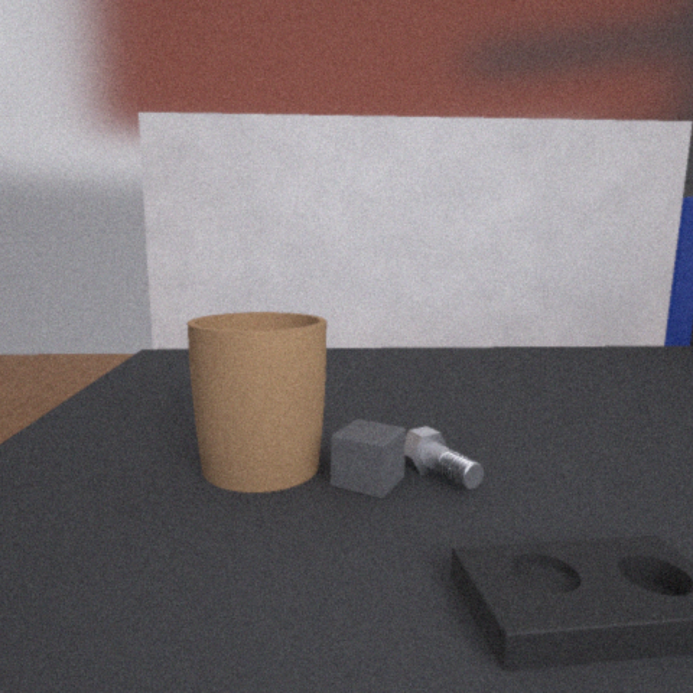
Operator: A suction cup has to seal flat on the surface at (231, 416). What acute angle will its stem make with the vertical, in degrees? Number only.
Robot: 87
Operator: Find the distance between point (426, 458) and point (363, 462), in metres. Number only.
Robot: 0.046
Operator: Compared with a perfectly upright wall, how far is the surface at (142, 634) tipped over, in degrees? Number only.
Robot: 90
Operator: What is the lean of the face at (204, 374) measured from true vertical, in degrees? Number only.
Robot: 2
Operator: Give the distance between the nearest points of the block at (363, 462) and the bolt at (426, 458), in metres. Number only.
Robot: 0.004
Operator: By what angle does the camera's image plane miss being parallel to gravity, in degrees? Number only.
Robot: 11
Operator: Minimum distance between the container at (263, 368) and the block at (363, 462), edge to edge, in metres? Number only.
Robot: 0.014
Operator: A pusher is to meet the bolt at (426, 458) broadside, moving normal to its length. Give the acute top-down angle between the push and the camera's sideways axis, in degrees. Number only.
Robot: 32
